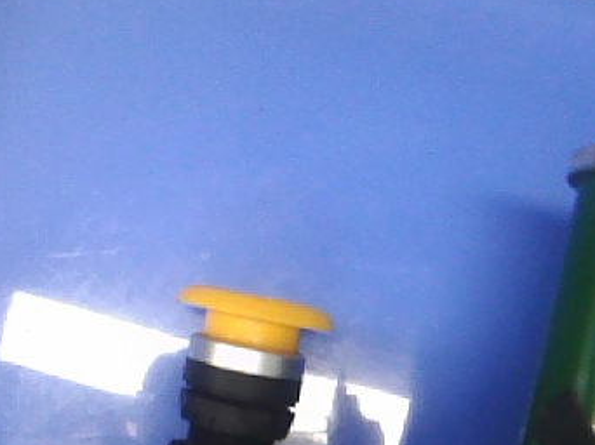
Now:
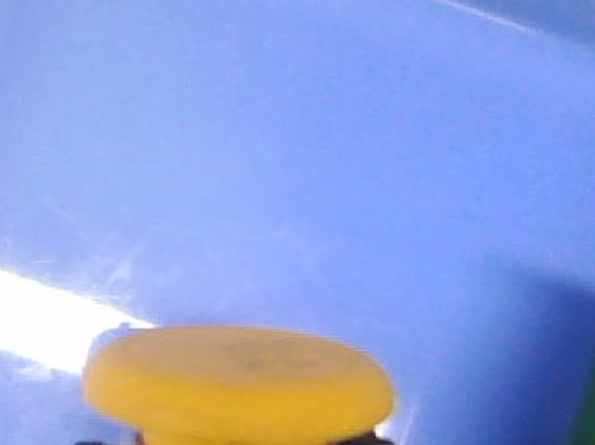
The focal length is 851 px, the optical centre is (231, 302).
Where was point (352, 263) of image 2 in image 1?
[333, 216]
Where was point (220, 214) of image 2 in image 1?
[198, 179]
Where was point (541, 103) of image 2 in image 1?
[509, 43]
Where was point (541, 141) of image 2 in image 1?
[513, 80]
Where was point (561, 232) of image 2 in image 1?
[541, 167]
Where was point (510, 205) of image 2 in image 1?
[487, 146]
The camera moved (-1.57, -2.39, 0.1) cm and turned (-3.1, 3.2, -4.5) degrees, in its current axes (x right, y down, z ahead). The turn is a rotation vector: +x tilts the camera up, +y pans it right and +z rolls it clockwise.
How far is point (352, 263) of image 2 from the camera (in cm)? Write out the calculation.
Same point in image 1: (333, 216)
Lens distortion: small
Without the rotation = (333, 216) rotated by (3.1, -3.2, 4.5) degrees = (294, 176)
Parallax in y = 176 - 263 = -87 px
Pixels from centre = 176 - 302 = -126 px
Depth = (focal length * move down - pixels from centre * move ahead) / parallax = (851 * (-2.39) - (-126) * 0.1) / (-87) = (-2033.89 - (-12.6)) / (-87) = -2021.29 / (-87) = 23.2 cm
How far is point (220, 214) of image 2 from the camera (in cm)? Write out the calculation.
Same point in image 1: (198, 179)
Lens distortion: small
Without the rotation = (198, 179) rotated by (3.1, -3.2, 4.5) degrees = (161, 127)
Parallax in y = 127 - 214 = -87 px
Pixels from centre = 127 - 302 = -175 px
Depth = (focal length * move down - pixels from centre * move ahead) / parallax = (851 * (-2.39) - (-175) * 0.1) / (-87) = (-2033.89 - (-17.5)) / (-87) = -2016.39 / (-87) = 23.2 cm
